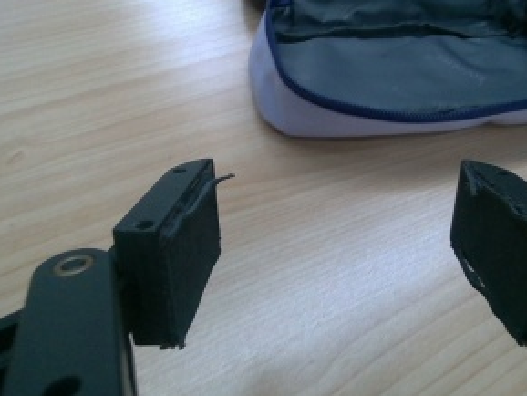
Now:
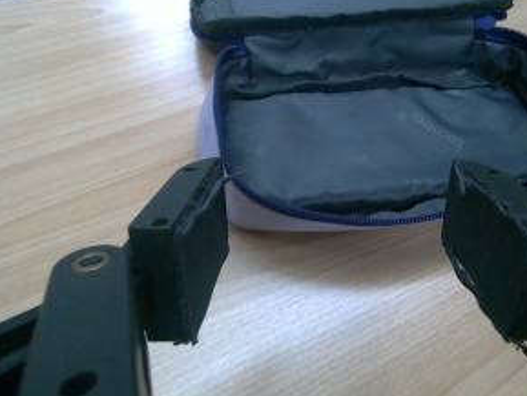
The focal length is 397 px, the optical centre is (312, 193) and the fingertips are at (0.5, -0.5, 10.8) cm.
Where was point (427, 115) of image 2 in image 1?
[451, 57]
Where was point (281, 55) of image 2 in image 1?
[320, 5]
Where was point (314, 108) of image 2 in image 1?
[350, 50]
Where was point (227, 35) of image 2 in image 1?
out of view
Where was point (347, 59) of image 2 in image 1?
[378, 10]
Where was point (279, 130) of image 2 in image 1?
[320, 65]
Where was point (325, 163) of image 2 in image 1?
[361, 89]
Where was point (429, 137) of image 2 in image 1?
[453, 73]
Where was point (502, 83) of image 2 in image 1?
[520, 32]
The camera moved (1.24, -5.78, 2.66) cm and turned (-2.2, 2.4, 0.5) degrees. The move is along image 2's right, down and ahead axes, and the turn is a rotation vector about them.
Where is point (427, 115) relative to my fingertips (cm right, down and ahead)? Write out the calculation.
Same point in image 1: (451, 57)
Lens distortion: small
With the camera's turn undone = (451, 57) rotated by (2.2, -2.4, -0.5) degrees = (433, 41)
Parallax in y = 41 - 115 = -74 px
Pixels from centre = 41 - 193 = -152 px
Depth = (focal length * move down - pixels from centre * move ahead) / parallax = (397 * (-5.78) - (-152) * 2.66) / (-74) = (-2294.66 - (-404.32)) / (-74) = -1890.34 / (-74) = 25.5 cm
Right of the camera = (x - centre x) * depth / focal length = (427 - 312) * 25.5 / 397 = 7.4 cm
Down from the camera = (y - centre y) * depth / focal length = (115 - 193) * 25.5 / 397 = -5.0 cm
From the fingertips = (right, down, depth) - fingertips = (7.4, -5.0, 25.5) - (0.5, -0.5, 10.8) = (6.9, -4.5, 14.7) cm
Would the fingertips close on that exact spot? no
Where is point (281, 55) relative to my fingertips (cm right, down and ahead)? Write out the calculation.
Same point in image 1: (320, 5)
Lens distortion: small
With the camera's turn undone = (320, 5) rotated by (2.2, -2.4, -0.5) degrees = (302, -14)
Parallax in y = -14 - 55 = -69 px
Pixels from centre = -14 - 193 = -207 px
Depth = (focal length * move down - pixels from centre * move ahead) / parallax = (397 * (-5.78) - (-207) * 2.66) / (-69) = (-2294.66 - (-550.62)) / (-69) = -1744.04 / (-69) = 25.3 cm
Right of the camera = (x - centre x) * depth / focal length = (281 - 312) * 25.3 / 397 = -2.0 cm
Down from the camera = (y - centre y) * depth / focal length = (55 - 193) * 25.3 / 397 = -8.8 cm
From the fingertips = (right, down, depth) - fingertips = (-2.0, -8.8, 25.3) - (0.5, -0.5, 10.8) = (-2.5, -8.3, 14.5) cm
Would the fingertips close on that exact spot? no
